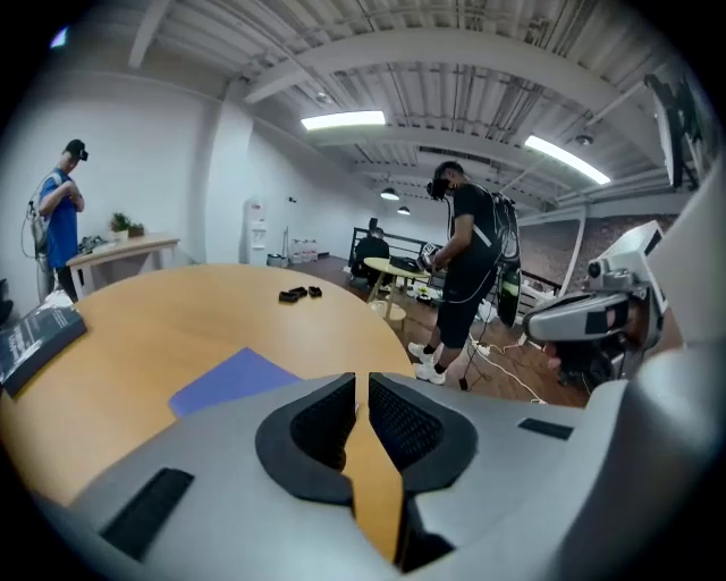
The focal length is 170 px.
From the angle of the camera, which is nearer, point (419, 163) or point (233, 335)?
point (233, 335)

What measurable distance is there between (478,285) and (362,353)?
35.67 inches

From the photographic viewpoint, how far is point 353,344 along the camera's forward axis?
337 millimetres

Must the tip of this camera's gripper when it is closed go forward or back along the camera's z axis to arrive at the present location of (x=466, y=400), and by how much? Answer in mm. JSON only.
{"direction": "back", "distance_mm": 51}

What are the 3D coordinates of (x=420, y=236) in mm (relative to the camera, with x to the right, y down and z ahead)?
(1801, -1734, 5276)

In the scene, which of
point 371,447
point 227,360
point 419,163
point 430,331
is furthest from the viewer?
point 419,163

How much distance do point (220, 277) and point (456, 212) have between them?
1168 millimetres

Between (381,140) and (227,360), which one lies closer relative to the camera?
(227,360)

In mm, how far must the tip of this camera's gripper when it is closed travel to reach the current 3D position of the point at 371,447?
136

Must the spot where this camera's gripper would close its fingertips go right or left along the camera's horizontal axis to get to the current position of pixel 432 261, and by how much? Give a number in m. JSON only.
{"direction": "right", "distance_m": 0.432}

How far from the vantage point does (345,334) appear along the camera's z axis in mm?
366

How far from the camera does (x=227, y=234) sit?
2.07 m

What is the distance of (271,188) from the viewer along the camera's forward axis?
2.71m

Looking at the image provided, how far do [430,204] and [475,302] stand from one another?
16.699ft

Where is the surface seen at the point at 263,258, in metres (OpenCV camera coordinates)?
(-1.760, -0.558, 2.723)

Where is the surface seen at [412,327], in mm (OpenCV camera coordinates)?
(597, 468, 2079)

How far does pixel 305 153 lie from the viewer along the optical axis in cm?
304.2

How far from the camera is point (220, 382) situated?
18.2cm

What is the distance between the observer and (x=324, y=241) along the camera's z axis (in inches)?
185.96

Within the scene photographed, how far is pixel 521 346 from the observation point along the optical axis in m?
1.88

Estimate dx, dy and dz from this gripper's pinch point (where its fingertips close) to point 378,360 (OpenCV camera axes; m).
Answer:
(0.018, 0.078, 0.195)

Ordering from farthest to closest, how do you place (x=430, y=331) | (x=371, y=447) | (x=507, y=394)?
1. (x=430, y=331)
2. (x=507, y=394)
3. (x=371, y=447)

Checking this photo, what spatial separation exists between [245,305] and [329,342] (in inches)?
9.72

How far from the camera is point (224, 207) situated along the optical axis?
186.7 cm

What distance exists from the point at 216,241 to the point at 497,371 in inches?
149.10

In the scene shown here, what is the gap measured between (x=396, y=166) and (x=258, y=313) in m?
5.28
